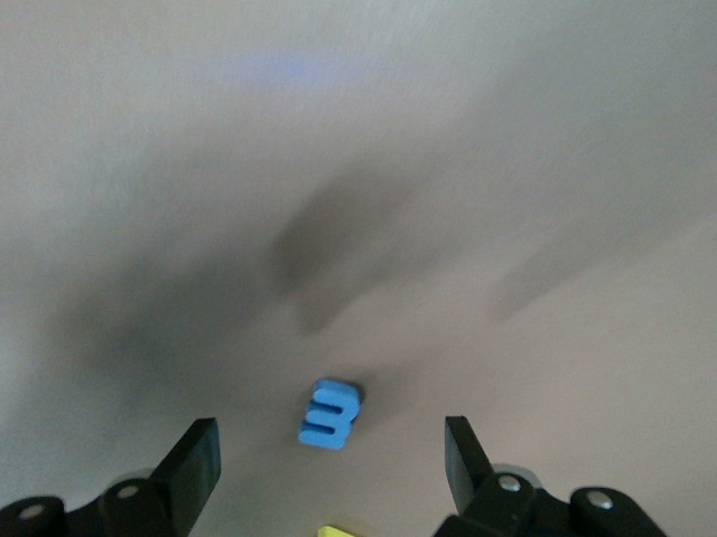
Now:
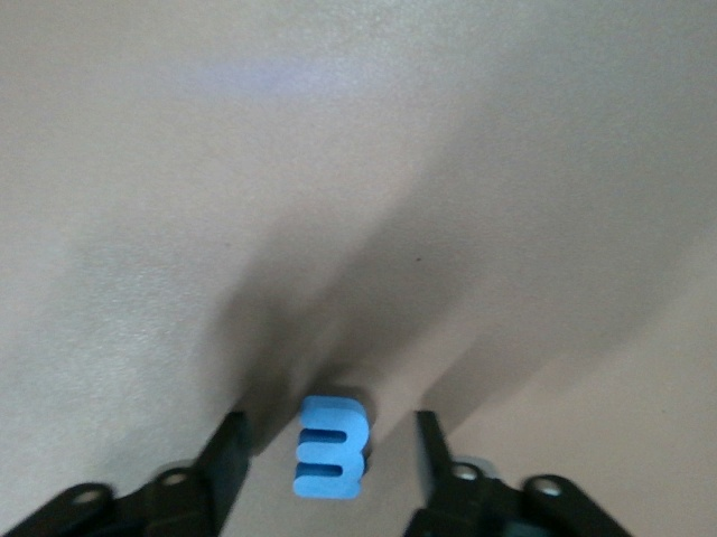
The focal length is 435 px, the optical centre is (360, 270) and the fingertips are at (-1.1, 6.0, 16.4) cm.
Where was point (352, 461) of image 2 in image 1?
[343, 426]
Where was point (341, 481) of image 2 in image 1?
[333, 437]
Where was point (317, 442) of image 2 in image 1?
[320, 411]
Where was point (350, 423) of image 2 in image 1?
[345, 402]
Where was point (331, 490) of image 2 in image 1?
[325, 442]
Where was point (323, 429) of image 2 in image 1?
[325, 404]
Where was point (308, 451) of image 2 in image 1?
[312, 416]
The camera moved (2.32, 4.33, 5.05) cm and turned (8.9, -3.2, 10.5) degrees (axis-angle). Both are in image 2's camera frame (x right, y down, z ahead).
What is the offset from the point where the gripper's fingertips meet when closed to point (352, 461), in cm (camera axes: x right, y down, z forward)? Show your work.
Same point in image 1: (343, 426)
Lens distortion: small
With the camera's turn undone = (343, 426) rotated by (-8.9, 3.2, -10.5) degrees = (404, 506)
Parallax in x = 404 - 352 = 52 px
Pixels from centre = 404 - 360 = 44 px
Depth = (focal length * move right - pixels from centre * move ahead) / parallax = (435 * 2.32 - 44 * 5.05) / 52 = (1009.2 - 222.2) / 52 = 787 / 52 = 15.1 cm
Right of the camera = (x - centre x) * depth / focal length = (352 - 360) * 15.1 / 435 = -0.3 cm
Down from the camera = (y - centre y) * depth / focal length = (461 - 270) * 15.1 / 435 = 6.6 cm
From the fingertips = (right, down, depth) - fingertips = (-0.3, 6.6, 15.1) - (-1.1, 6.0, 16.4) = (0.8, 0.6, -1.3) cm
If I closed now, would that point be between the fingertips? yes
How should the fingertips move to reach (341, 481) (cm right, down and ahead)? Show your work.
Same point in image 1: (333, 437)
Lens distortion: small
With the camera's turn undone = (333, 437) rotated by (-8.9, 3.2, -10.5) degrees = (396, 520)
Parallax in x = 396 - 341 = 55 px
Pixels from centre = 396 - 360 = 36 px
Depth = (focal length * move right - pixels from centre * move ahead) / parallax = (435 * 2.32 - 36 * 5.05) / 55 = (1009.2 - 181.8) / 55 = 827.4 / 55 = 15.0 cm
Right of the camera = (x - centre x) * depth / focal length = (341 - 360) * 15.0 / 435 = -0.7 cm
Down from the camera = (y - centre y) * depth / focal length = (481 - 270) * 15.0 / 435 = 7.3 cm
From the fingertips = (right, down, depth) - fingertips = (-0.7, 7.3, 15.0) - (-1.1, 6.0, 16.4) = (0.4, 1.3, -1.4) cm
If I closed now, would that point be between the fingertips? maybe
